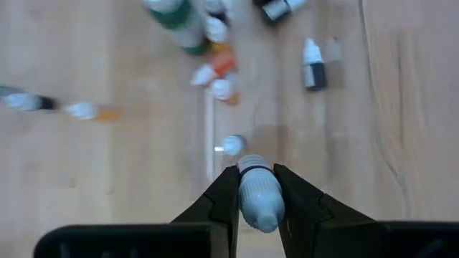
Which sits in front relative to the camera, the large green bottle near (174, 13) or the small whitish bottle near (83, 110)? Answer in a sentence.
The large green bottle is closer to the camera.
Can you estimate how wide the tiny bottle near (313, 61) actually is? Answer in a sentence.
I'd estimate 0.018 m.
